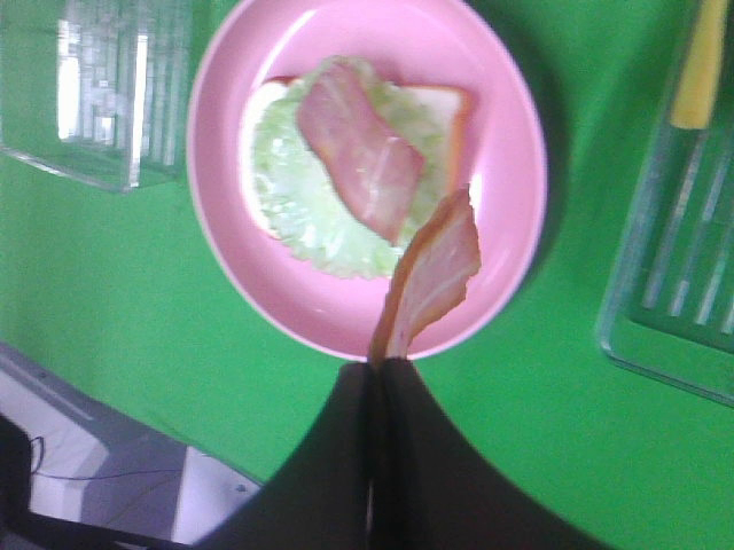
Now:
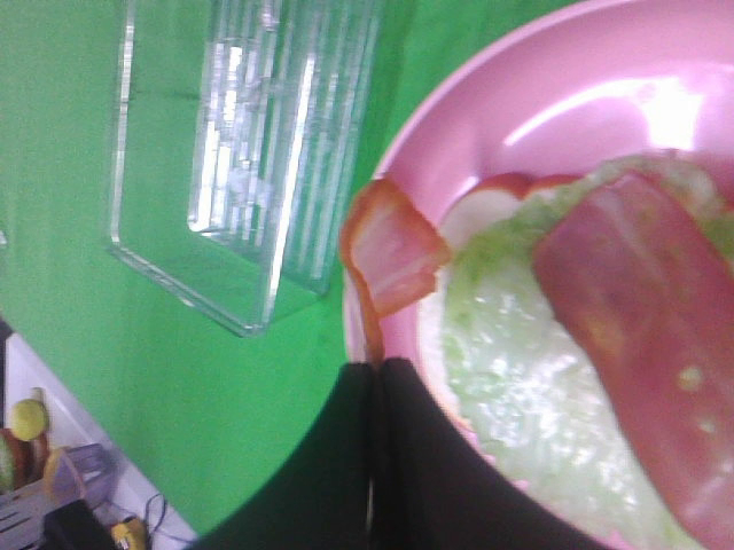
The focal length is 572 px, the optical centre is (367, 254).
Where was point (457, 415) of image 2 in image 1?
[269, 230]
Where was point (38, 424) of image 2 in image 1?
out of view
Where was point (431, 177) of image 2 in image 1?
[238, 78]
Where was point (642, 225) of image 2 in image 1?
[342, 90]
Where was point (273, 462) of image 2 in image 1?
[149, 311]
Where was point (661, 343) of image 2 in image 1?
[347, 145]
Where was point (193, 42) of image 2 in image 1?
out of view
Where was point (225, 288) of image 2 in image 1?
[98, 174]
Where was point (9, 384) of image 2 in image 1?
out of view
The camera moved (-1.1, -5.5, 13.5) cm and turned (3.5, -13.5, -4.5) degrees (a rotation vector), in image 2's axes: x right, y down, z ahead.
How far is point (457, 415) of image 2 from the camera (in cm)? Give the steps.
Match in image 1: (269, 230)
Lens distortion: small
Without the rotation = (269, 230) rotated by (-3.5, 13.5, 4.5) degrees = (405, 263)
Disparity in y = 263 - 415 = -152 px
Pixels from centre = 263 - 254 = 9 px
Depth = (focal length * move down - pixels from centre * move ahead) / disparity = (572 * (-5.5) - 9 * 13.5) / (-152) = (-3146 - 121.5) / (-152) = -3267.5 / (-152) = 21.5 cm
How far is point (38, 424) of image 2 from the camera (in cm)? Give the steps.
Match in image 1: out of view, so can't triangulate
Estimated depth ≈ 116.8 cm
